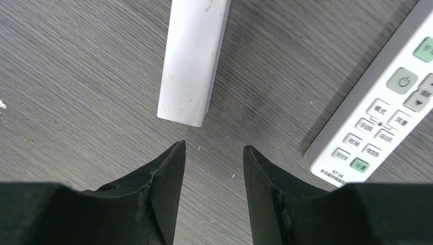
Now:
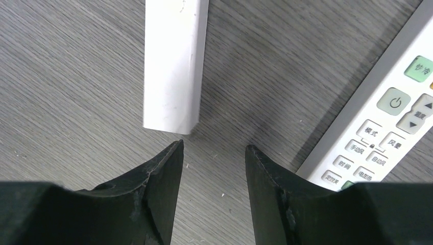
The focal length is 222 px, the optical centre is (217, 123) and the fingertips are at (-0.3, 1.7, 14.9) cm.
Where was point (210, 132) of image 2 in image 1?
[222, 114]
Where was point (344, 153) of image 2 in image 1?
[354, 131]
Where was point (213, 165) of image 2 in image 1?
[224, 146]
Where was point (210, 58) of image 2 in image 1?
[225, 40]
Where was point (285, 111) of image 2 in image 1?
[296, 92]
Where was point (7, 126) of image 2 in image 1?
[14, 110]
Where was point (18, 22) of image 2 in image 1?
[27, 2]
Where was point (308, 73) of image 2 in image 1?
[320, 56]
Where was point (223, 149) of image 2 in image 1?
[235, 131]
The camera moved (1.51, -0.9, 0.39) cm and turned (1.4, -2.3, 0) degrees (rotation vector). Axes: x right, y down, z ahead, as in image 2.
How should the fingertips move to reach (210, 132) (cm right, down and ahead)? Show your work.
Same point in image 1: (222, 114)
Lens distortion: small
Without the rotation = (222, 114) rotated by (-1.4, 2.3, 0) degrees = (231, 119)
Disparity in x = 231 - 210 = 21 px
Pixels from centre = 231 - 217 = 14 px
Depth = (focal length × move right - pixels from centre × move ahead) / disparity = (222 × 1.51 - 14 × 0.39) / 21 = (335.22 - 5.46) / 21 = 329.76 / 21 = 15.7 cm
Right of the camera = (x - centre x) × depth / focal length = (210 - 217) × 15.7 / 222 = -0.5 cm
Down from the camera = (y - centre y) × depth / focal length = (132 - 123) × 15.7 / 222 = 0.6 cm
From the fingertips = (right, down, depth) - fingertips = (-0.5, 0.6, 15.7) - (-0.3, 1.7, 14.9) = (-0.2, -1.1, 0.8) cm
Between the fingers? maybe
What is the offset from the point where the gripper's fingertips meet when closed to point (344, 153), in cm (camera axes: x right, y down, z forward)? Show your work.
Same point in image 1: (354, 131)
Lens distortion: small
Without the rotation = (354, 131) rotated by (-1.4, 2.3, 0) degrees = (367, 137)
Disparity in x = 367 - 344 = 23 px
Pixels from centre = 367 - 217 = 150 px
Depth = (focal length × move right - pixels from centre × move ahead) / disparity = (222 × 1.51 - 150 × 0.39) / 23 = (335.22 - 58.5) / 23 = 276.72 / 23 = 12.0 cm
Right of the camera = (x - centre x) × depth / focal length = (344 - 217) × 12.0 / 222 = 6.9 cm
Down from the camera = (y - centre y) × depth / focal length = (153 - 123) × 12.0 / 222 = 1.6 cm
From the fingertips = (right, down, depth) - fingertips = (6.9, 1.6, 12.0) - (-0.3, 1.7, 14.9) = (7.2, -0.1, -2.9) cm
Between the fingers? no
